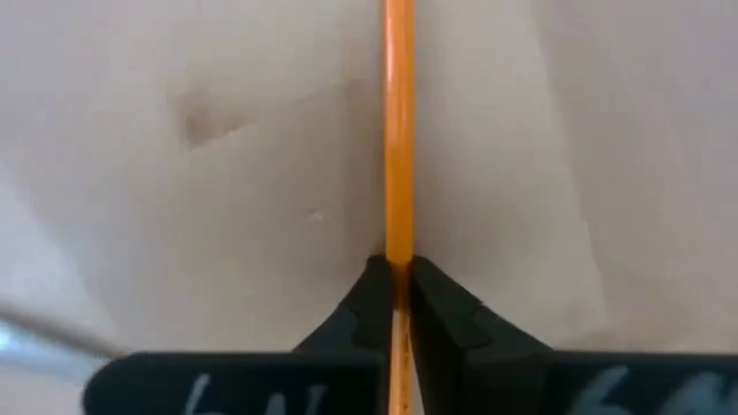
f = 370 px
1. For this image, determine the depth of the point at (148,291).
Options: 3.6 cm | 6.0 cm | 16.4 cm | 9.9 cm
9.9 cm
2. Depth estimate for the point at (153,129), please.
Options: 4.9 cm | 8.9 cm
8.9 cm
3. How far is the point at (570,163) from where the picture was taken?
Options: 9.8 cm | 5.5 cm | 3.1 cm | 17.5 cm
9.8 cm
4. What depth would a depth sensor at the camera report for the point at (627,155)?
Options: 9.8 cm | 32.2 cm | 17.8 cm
9.8 cm
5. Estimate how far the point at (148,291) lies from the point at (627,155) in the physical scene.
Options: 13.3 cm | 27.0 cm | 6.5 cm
13.3 cm
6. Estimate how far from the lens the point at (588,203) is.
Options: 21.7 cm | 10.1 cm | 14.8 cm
10.1 cm
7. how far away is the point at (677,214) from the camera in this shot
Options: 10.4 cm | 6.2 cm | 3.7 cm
10.4 cm
